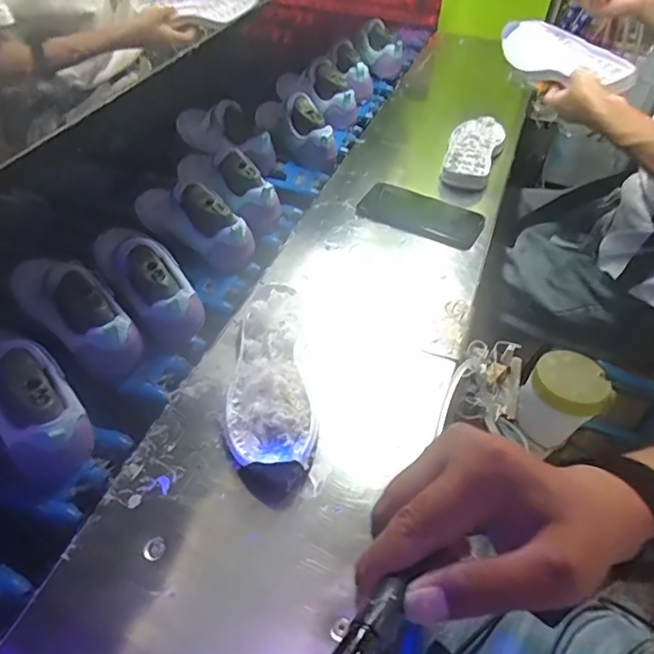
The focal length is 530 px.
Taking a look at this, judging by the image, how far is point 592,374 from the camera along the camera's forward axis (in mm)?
552

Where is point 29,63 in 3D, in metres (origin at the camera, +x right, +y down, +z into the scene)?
(-0.434, -0.384, 0.778)

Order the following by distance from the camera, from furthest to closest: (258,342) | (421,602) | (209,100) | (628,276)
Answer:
(209,100) > (628,276) > (258,342) > (421,602)

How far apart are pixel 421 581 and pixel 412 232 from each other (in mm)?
520

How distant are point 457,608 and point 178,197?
22.81 inches

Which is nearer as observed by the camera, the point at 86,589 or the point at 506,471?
the point at 506,471

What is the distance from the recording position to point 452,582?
217 millimetres

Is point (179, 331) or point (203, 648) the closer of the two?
point (203, 648)

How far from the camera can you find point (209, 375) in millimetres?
527

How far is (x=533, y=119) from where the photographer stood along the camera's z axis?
1.049m

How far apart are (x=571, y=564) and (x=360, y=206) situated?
57.0 centimetres

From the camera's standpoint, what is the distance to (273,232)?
733 millimetres

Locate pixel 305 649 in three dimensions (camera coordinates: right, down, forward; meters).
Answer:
(-0.015, 0.221, 0.365)

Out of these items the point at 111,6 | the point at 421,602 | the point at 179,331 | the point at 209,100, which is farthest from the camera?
the point at 209,100

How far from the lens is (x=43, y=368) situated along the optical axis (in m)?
0.479

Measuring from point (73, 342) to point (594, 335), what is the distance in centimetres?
72.2

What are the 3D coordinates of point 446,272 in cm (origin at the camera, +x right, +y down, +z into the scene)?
(14.6, -6.6, 65.0)

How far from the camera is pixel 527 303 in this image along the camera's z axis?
0.829 m

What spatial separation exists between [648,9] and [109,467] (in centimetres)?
92.2

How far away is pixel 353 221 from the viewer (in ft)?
2.307

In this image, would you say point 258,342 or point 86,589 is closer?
point 86,589

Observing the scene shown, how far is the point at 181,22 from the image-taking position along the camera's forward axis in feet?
2.899

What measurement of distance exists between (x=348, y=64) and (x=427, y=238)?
1.638 ft
